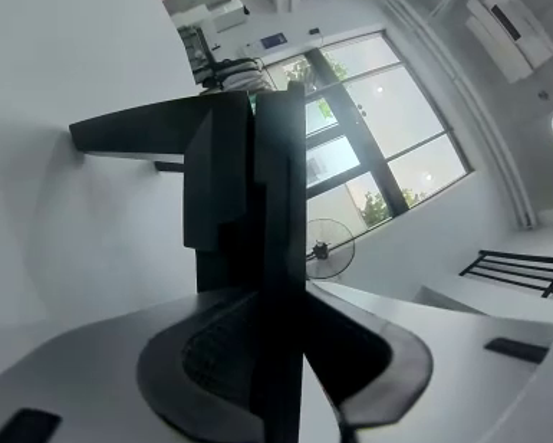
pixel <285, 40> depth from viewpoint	309 centimeters
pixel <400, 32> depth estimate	305 centimeters
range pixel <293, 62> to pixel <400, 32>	248 centimeters
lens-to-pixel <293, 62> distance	337 centimeters
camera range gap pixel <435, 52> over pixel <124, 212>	254 centimeters
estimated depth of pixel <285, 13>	308 centimeters
